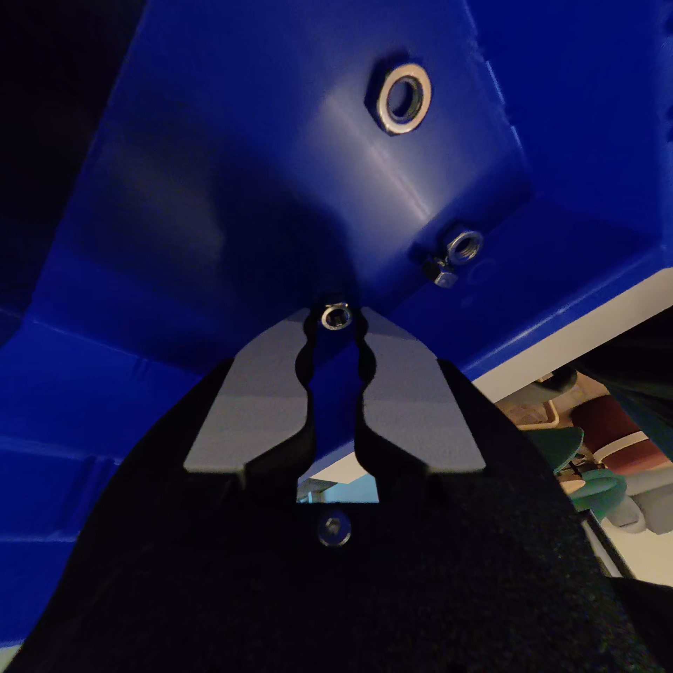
**Question:** Which is the closer of the two, the blue bin @ (x=218, y=145) or the small silver nut @ (x=335, y=316)?
**Answer:** the blue bin

**Question:** Quick check: how far is the blue bin @ (x=218, y=145) from the surface at (x=522, y=315)? Report lengths in mm. Roughly is fine.
**Answer:** approx. 121 millimeters

**Question:** Which would the camera see as farther away: the surface at (x=128, y=127) or the surface at (x=522, y=315)?
**Answer:** the surface at (x=522, y=315)

**Question:** Identify the one closer to the camera: the surface at (x=26, y=364) or the surface at (x=452, y=71).
**Answer:** the surface at (x=452, y=71)

**Question:** Say the depth of the surface at (x=70, y=453). Report lengths in mm. Roughly is fine.
**Answer:** approx. 107 millimeters

**Question:** Give me the range from the camera to the big nut @ (x=400, y=98). Report lengths in mm. Roughly is fine.
**Answer:** approx. 87 millimeters

